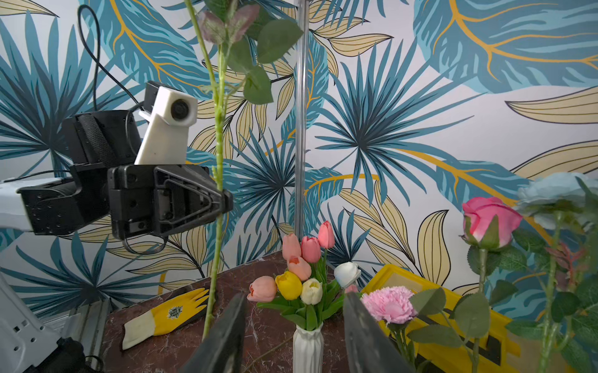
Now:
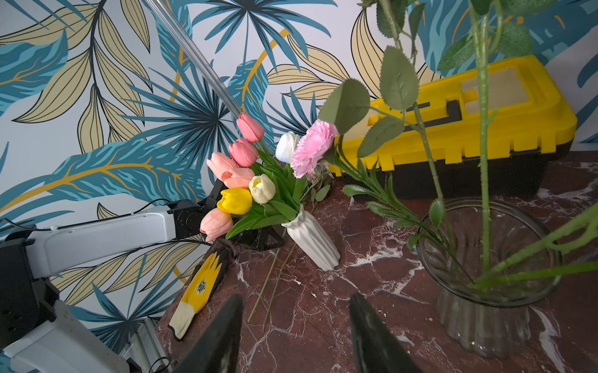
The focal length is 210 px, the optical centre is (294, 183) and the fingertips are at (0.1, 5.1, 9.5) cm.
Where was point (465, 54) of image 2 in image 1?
[532, 333]
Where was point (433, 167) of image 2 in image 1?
out of view
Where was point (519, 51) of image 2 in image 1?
[579, 368]
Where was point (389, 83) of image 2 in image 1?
[466, 311]
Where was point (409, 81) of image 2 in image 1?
[482, 320]
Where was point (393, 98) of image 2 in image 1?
[464, 321]
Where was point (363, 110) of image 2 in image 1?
[435, 312]
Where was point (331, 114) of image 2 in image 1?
[417, 303]
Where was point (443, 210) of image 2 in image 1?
out of view
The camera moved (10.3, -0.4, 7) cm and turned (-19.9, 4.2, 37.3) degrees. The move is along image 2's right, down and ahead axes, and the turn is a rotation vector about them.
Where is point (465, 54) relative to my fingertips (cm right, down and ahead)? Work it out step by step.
In image 1: (532, 333)
Lens distortion: small, but non-square pixels can throw off triangulation
Depth ≈ 18.1 cm
Right of the camera ≈ 14.8 cm
Down from the camera ≈ -10.4 cm
Offset = (right, down, depth) - fingertips = (14.8, -10.4, 18.1) - (0.1, 5.1, 9.5) = (14.7, -15.5, 8.6) cm
Would the fingertips close on that exact spot? no
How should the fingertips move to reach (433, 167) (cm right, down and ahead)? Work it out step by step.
In image 1: out of view, so can't triangulate
Depth ≈ 21.2 cm
Right of the camera = (x - centre x) * depth / focal length = (433 - 294) * 21.2 / 210 = 14.0 cm
Down from the camera = (y - centre y) * depth / focal length = (167 - 183) * 21.2 / 210 = -1.6 cm
Offset = (right, down, depth) - fingertips = (14.0, -1.6, 21.2) - (0.1, 5.1, 9.5) = (13.9, -6.7, 11.7) cm
Would the fingertips close on that exact spot? no
